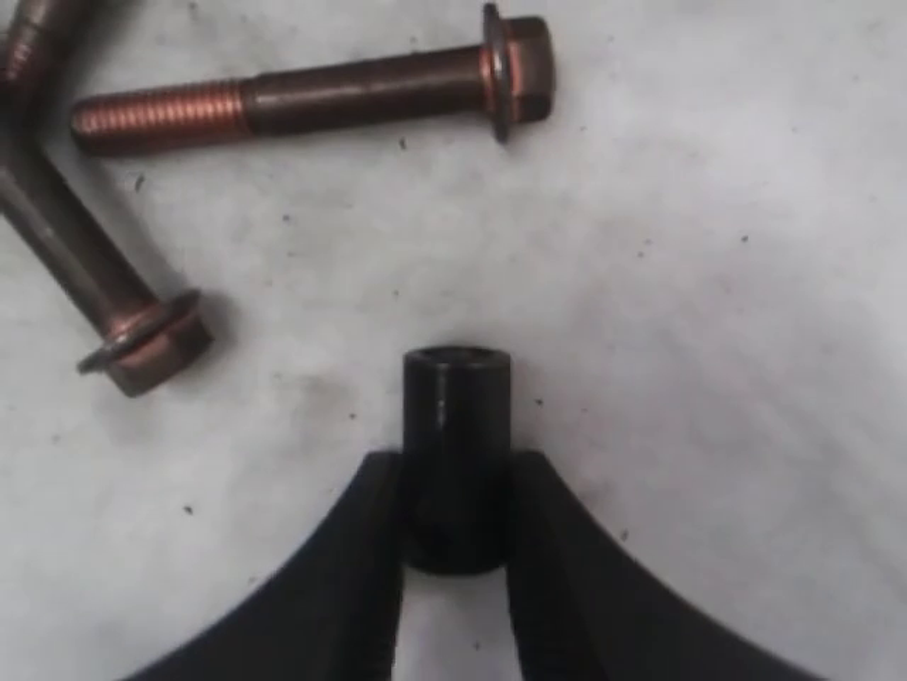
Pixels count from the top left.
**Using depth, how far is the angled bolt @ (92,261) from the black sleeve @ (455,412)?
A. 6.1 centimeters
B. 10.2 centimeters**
A. 6.1 centimeters

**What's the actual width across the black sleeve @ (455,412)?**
1.7 centimeters.

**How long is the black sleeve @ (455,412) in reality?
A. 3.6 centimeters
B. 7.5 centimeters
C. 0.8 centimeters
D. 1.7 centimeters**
A. 3.6 centimeters

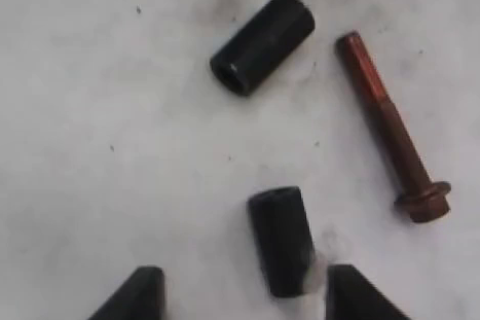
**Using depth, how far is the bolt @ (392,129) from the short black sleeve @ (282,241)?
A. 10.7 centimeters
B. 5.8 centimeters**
B. 5.8 centimeters

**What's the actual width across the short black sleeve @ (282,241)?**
1.9 centimeters.

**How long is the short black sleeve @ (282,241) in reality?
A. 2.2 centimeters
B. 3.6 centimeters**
B. 3.6 centimeters

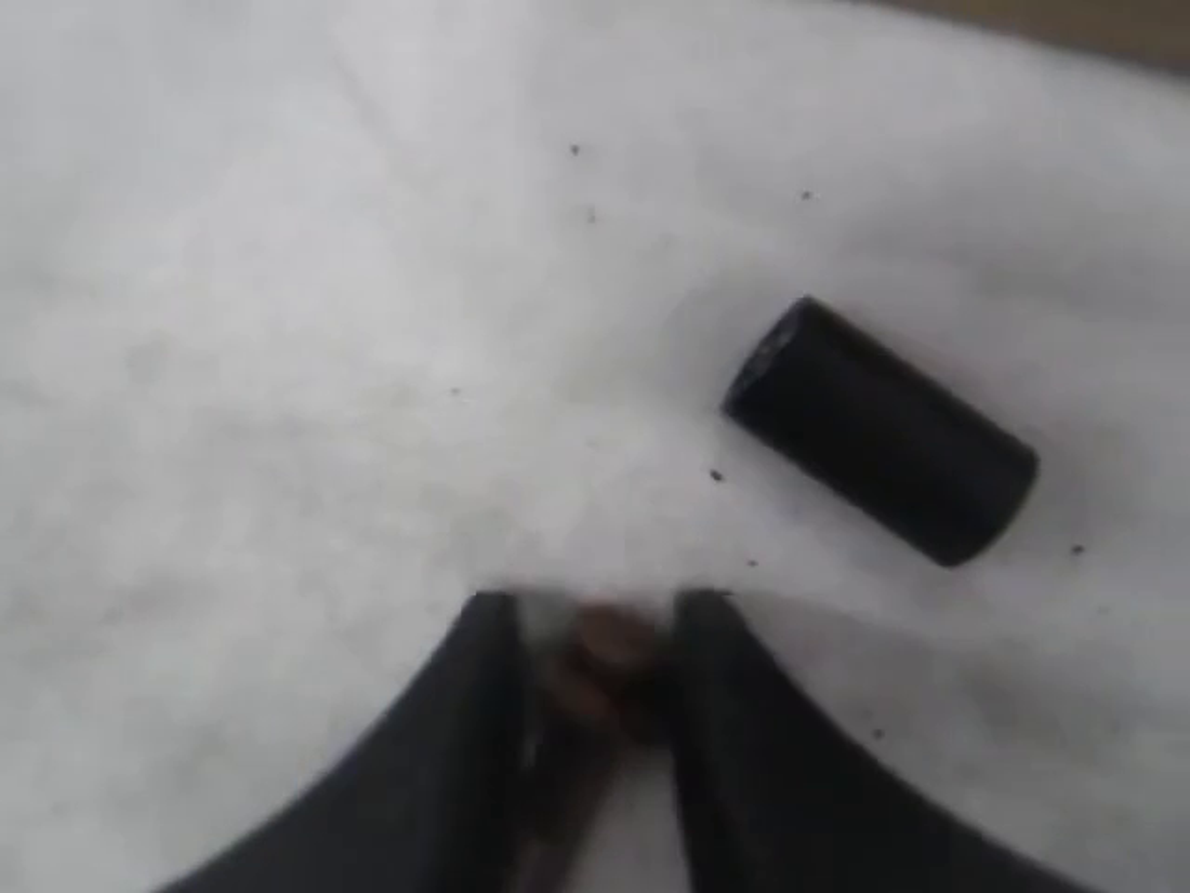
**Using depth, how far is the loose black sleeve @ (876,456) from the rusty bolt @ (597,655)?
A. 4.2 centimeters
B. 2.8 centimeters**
A. 4.2 centimeters

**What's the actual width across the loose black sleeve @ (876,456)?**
1.8 centimeters.

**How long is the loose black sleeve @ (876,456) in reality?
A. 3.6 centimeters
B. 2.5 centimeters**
A. 3.6 centimeters

